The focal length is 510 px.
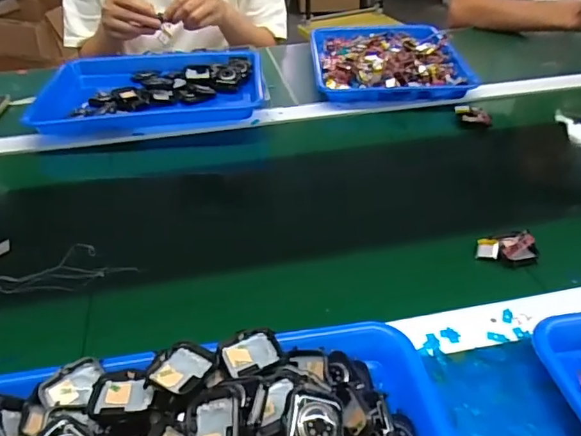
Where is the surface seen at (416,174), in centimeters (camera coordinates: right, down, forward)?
(18.6, -6.5, 74.8)

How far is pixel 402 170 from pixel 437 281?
270mm

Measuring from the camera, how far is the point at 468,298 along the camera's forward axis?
19.74 inches

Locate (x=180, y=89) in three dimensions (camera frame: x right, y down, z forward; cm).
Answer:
(-16.5, -19.2, 75.8)

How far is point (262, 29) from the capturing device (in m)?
1.02

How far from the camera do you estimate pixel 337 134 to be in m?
0.76

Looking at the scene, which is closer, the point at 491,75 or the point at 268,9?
the point at 268,9

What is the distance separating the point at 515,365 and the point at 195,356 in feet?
0.82

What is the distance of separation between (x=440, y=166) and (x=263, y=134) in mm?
263

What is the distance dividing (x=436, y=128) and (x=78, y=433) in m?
0.60

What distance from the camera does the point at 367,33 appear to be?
948 millimetres

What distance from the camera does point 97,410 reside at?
1.083ft

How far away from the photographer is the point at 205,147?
2.553ft

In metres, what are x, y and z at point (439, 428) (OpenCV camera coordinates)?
(0.097, 0.137, 0.330)

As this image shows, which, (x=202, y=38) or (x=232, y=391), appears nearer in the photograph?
(x=232, y=391)

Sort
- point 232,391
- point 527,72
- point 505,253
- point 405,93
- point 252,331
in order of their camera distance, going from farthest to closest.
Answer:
point 527,72, point 405,93, point 505,253, point 252,331, point 232,391

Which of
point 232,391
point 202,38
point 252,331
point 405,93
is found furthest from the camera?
point 202,38

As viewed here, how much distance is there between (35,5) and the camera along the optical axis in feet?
8.01

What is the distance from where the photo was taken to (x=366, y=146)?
76.1 centimetres

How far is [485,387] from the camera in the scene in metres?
0.38

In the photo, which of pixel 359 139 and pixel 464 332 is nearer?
pixel 464 332

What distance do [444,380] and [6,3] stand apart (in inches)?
105.62

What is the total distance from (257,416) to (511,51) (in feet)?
3.45
